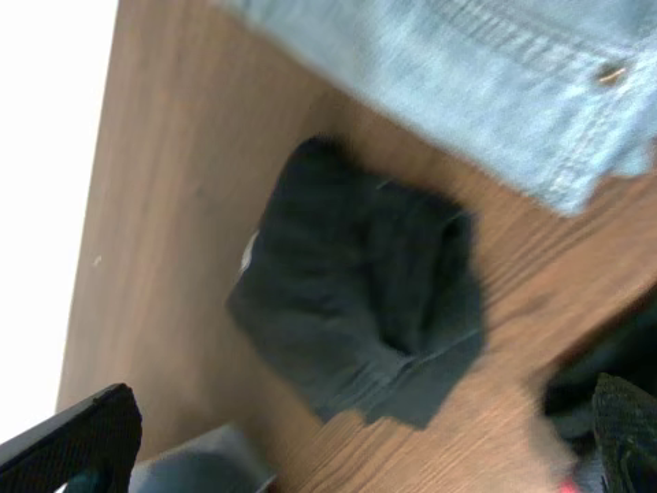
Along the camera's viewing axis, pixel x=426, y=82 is 18.7cm out.
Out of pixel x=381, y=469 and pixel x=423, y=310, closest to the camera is pixel x=423, y=310.
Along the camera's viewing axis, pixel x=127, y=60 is 40.5cm out.
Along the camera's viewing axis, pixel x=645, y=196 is 17.6cm out.
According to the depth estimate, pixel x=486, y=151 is 18.3cm from the camera.
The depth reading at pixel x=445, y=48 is 17.8cm.
